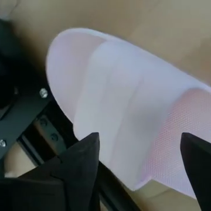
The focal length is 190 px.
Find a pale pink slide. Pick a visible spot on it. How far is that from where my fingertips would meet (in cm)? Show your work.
Where the fingertips would meet: pixel (135, 140), depth ≈ 11.0 cm
Pale pink slide: pixel (133, 117), depth ≈ 12.2 cm
Ahead = object depth − fingertip depth = 12.2 − 11.0 = 1.2 cm
Right of the fingertips ≈ 0.0 cm
Down from the fingertips ≈ -1.3 cm
Straight-line distance = √(ahead² + right² + down²) = √(1.2² + 0.0² + (-1.3)²) = 1.8 cm
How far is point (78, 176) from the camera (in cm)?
7.2
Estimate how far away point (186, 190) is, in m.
0.163
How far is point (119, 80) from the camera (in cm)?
12.4
